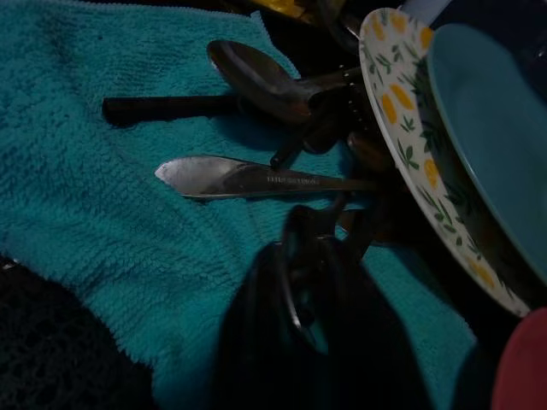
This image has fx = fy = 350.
Prompt: I want to know how far the surface at (179,121) is from the camera. No need to be exact.
Response: 14 cm

Prompt: Which of the two, the knife near (248,178) or the surface at (460,32), is further from the camera?
Response: the surface at (460,32)

Prompt: the surface at (382,99) or the surface at (531,120) nearer to camera
Response: the surface at (382,99)

